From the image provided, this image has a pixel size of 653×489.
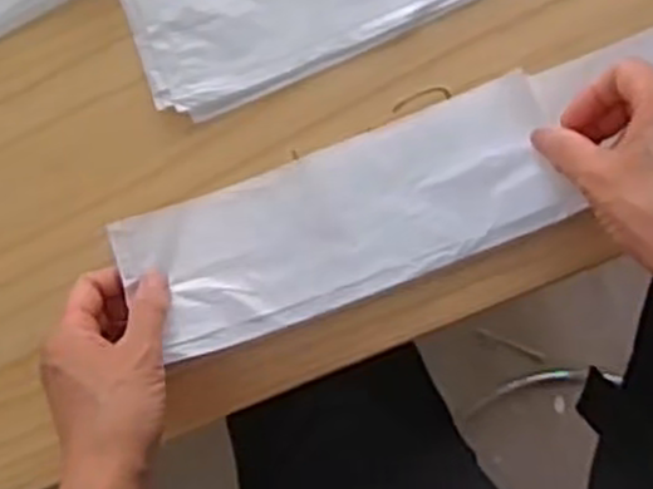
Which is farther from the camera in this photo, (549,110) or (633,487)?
(633,487)

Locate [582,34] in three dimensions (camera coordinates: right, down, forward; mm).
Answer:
(136, -113, 531)

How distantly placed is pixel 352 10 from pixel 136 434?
253 mm

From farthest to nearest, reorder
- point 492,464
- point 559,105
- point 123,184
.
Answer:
point 492,464 > point 123,184 > point 559,105

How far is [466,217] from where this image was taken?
52.7 centimetres

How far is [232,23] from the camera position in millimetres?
546

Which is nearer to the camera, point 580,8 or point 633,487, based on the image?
point 580,8

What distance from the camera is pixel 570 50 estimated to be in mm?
532

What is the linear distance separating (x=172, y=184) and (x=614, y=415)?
0.986ft

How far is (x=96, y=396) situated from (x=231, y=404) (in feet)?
0.374

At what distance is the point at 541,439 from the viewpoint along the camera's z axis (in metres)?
1.009

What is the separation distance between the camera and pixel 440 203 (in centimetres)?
52.7

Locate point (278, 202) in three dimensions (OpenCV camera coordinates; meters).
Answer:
(-0.026, -0.023, 0.532)

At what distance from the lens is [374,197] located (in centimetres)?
52.8

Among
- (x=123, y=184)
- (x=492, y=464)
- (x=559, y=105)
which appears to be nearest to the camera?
(x=559, y=105)

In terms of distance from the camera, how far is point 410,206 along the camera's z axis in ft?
1.732

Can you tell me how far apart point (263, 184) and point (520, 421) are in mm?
576

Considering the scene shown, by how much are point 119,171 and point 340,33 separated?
149mm

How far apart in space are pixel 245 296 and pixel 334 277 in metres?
0.049

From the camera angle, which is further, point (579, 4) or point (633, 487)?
point (633, 487)

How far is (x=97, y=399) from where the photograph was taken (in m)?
0.459

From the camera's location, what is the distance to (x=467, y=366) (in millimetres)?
1027

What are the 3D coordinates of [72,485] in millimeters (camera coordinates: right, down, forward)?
(-114, 108, 440)
